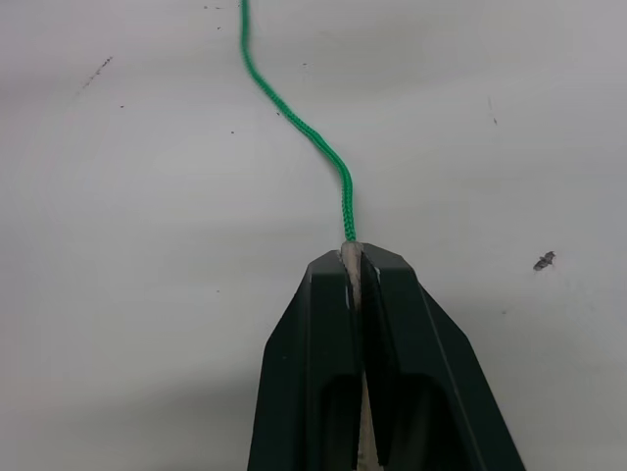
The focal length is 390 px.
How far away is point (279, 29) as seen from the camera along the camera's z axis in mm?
137

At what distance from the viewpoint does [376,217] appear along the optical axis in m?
0.11

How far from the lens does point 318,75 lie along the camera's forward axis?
128mm

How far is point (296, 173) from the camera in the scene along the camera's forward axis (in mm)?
116

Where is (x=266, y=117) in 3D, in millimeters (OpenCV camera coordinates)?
(-15, -38, 125)

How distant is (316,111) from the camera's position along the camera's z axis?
123mm

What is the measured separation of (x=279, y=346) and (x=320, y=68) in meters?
0.10

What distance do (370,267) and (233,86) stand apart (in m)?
0.09

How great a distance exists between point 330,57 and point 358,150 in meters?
0.04

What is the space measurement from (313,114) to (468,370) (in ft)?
0.29

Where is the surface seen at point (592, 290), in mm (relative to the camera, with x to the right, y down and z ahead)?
(73, 15, 100)

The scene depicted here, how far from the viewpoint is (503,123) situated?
0.390ft

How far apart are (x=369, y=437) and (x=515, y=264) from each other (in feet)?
0.20

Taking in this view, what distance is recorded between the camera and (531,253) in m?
0.10

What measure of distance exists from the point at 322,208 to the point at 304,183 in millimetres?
10

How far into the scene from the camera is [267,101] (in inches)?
5.05

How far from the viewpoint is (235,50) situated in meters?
0.14

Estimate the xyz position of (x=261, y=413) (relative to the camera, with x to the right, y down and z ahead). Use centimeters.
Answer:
(-0.8, 2.8, 5.9)
